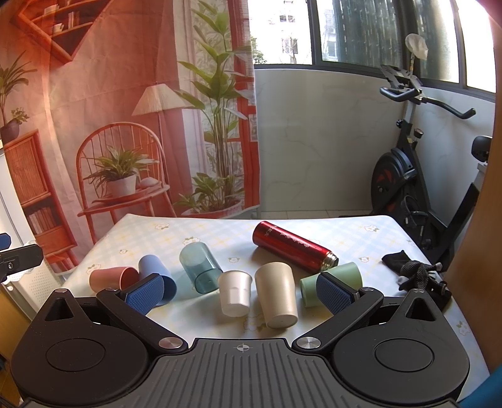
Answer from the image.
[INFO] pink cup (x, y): (110,278)
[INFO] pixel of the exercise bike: (417,188)
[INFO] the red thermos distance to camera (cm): 49.8
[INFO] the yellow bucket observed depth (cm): Yellow bucket not visible.
